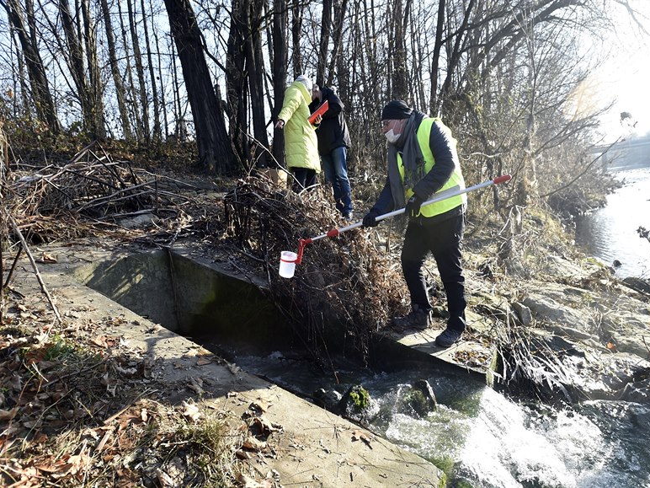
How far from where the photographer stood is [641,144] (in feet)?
80.1

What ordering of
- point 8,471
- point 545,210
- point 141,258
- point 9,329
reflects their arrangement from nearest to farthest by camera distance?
point 8,471, point 9,329, point 141,258, point 545,210

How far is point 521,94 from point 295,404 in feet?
26.9

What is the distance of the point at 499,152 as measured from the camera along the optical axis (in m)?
8.41

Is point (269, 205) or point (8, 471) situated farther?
point (269, 205)

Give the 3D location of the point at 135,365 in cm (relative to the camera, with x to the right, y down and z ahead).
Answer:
(-117, 75, 292)

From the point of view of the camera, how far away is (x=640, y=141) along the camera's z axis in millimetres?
25236

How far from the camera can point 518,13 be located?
9049 mm

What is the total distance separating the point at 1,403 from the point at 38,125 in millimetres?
8275

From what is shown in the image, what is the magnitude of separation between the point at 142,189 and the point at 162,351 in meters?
3.95

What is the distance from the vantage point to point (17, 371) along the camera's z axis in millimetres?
2571

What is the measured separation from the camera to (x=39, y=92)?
10247mm

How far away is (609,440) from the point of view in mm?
3627

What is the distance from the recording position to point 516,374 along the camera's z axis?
4.13 metres

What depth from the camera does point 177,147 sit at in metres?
12.1

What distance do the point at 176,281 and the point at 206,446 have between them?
10.3ft

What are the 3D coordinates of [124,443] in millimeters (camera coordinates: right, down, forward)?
(-946, 941, 2228)

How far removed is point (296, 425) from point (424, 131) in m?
2.49

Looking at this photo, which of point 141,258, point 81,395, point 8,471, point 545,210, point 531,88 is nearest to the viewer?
point 8,471

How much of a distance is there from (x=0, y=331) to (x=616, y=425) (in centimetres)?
466

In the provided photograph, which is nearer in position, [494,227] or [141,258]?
[141,258]

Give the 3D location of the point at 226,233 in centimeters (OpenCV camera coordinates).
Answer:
(-109, -12, 520)

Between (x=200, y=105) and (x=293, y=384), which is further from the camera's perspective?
(x=200, y=105)
